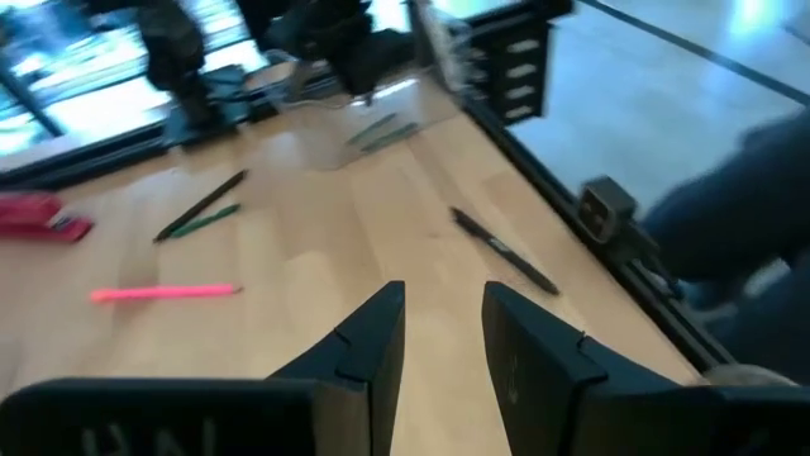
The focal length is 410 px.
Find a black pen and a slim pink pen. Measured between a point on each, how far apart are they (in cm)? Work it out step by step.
Black pen: at (465, 222), depth ≈ 43.5 cm
Slim pink pen: at (223, 289), depth ≈ 43.3 cm
Offset in the image plane ≈ 26.6 cm
Depth offset = 43.5 − 43.3 = 0.2 cm
Distance = √(offset in the image plane² + depth offset²) = √(26.6² + 0.2²) = 26.6 cm
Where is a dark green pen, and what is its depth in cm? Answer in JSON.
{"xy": [206, 221], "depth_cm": 51.0}
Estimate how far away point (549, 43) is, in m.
0.751
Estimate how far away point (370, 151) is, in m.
0.555
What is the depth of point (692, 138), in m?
1.696
